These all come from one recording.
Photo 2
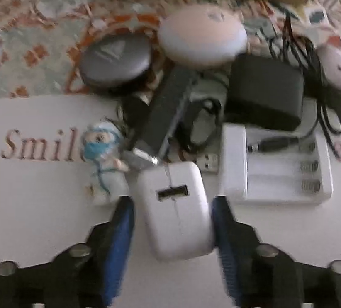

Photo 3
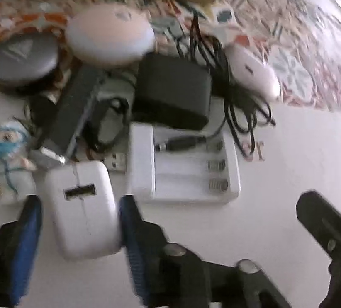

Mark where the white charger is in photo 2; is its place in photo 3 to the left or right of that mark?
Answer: Left
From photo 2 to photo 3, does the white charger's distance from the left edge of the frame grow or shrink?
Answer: Shrink
